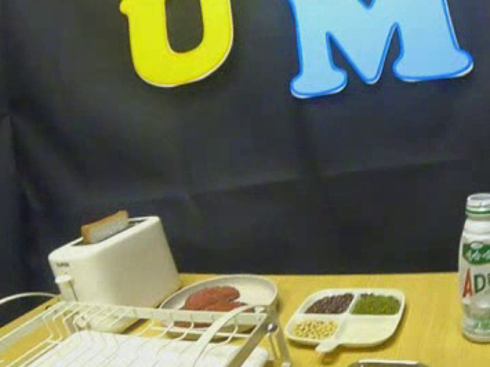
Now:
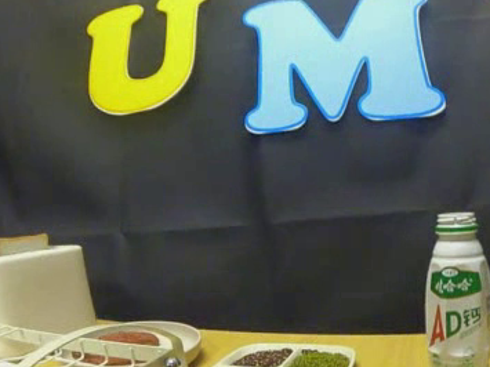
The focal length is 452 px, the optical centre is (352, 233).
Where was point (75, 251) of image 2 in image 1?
[155, 223]
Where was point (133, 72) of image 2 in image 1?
[175, 46]
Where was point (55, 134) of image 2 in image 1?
[106, 108]
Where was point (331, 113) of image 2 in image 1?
[369, 77]
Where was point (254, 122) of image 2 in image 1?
[298, 87]
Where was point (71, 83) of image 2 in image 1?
[113, 60]
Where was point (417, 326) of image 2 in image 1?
[452, 272]
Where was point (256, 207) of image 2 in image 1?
[308, 165]
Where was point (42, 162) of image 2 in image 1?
[98, 136]
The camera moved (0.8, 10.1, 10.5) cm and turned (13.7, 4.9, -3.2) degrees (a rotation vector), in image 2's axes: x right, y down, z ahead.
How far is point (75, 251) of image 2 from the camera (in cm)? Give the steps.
Match in image 1: (155, 223)
Lens distortion: too large to triangulate
Estimated depth ≈ 61.4 cm
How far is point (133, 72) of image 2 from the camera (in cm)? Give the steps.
Match in image 1: (175, 46)
Lens distortion: too large to triangulate
Estimated depth ≈ 78.6 cm
